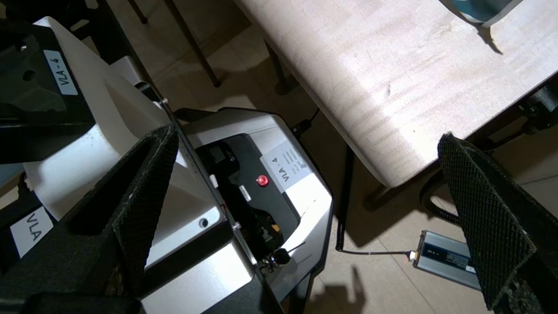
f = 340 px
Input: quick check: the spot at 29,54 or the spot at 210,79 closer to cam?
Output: Looks like the spot at 29,54.
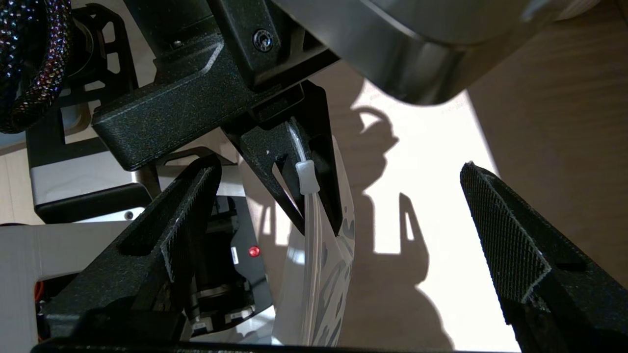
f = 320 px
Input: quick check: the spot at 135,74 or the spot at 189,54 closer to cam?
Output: Looks like the spot at 189,54.
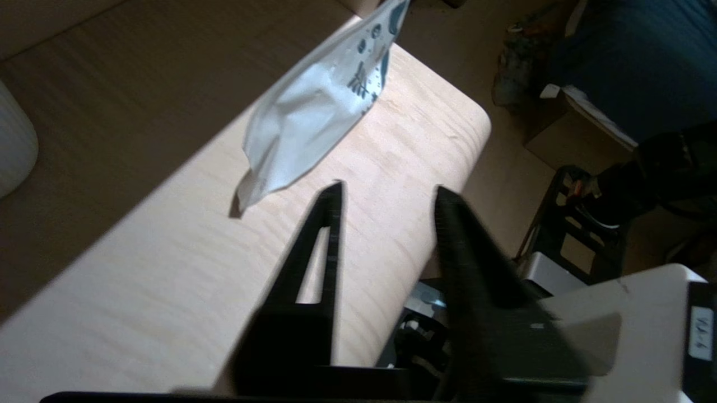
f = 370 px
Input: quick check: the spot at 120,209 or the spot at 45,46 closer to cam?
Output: Looks like the spot at 120,209.
